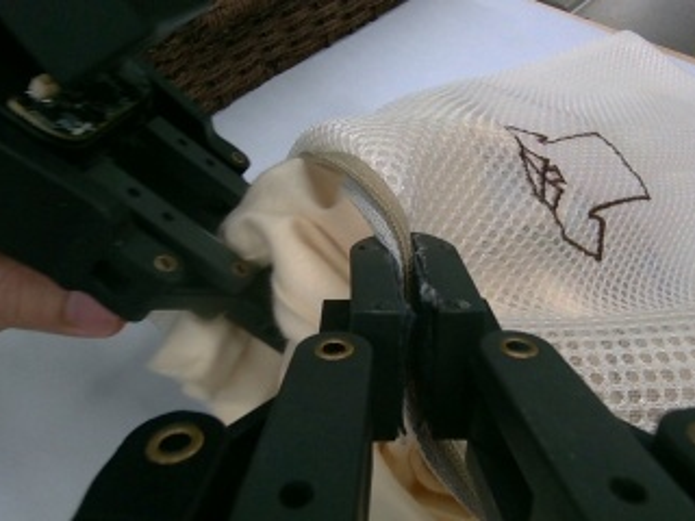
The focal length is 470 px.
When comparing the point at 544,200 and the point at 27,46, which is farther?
the point at 544,200

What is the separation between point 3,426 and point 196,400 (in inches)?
3.61

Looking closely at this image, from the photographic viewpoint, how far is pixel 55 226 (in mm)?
118

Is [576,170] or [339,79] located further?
[339,79]

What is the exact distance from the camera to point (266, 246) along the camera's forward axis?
0.14 m

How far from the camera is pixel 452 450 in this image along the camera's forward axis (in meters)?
0.09

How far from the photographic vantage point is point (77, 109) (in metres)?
0.12

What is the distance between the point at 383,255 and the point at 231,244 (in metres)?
0.06

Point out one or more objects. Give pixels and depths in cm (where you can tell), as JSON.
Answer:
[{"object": "cloth", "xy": [292, 246], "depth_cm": 13.5}, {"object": "mesh bag", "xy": [648, 250]}]

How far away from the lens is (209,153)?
0.534 ft

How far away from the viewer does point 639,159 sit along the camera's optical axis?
259 millimetres

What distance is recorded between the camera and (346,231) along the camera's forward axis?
0.448ft

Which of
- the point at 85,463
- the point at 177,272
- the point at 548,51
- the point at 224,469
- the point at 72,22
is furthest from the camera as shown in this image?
the point at 548,51

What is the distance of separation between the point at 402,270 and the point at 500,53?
0.30 m

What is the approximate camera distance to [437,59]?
34.8 centimetres

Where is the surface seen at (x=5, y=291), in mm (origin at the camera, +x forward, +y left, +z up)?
(135, 95, -9)

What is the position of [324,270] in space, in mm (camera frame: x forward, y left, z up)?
(135, 6, -3)
